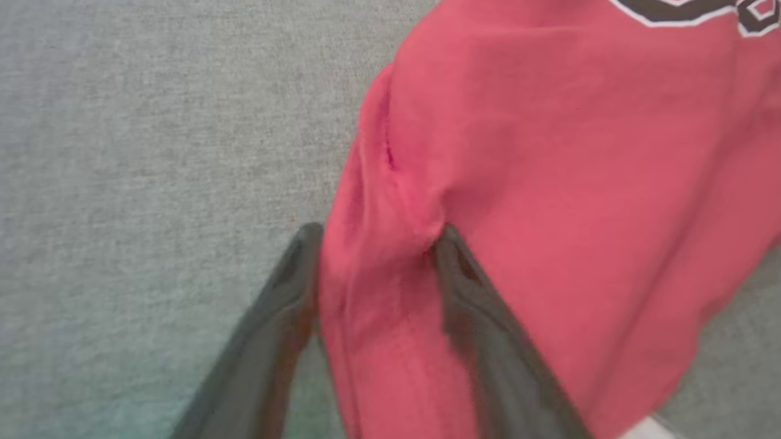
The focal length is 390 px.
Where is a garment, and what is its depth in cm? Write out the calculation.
Pixel: (625, 104)
Endpoints: (429, 13), (708, 319)
Span in pixels = √((708 - 429)² + (319 - 13)²) = 414 px
Physical span ≈ 11.8 cm
Depth = focal length × physical span / span in pixels = 390 × 11.8 / 414 = 11.1 cm
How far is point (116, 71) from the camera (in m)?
0.120
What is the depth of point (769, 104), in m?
0.131
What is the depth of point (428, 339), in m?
0.090
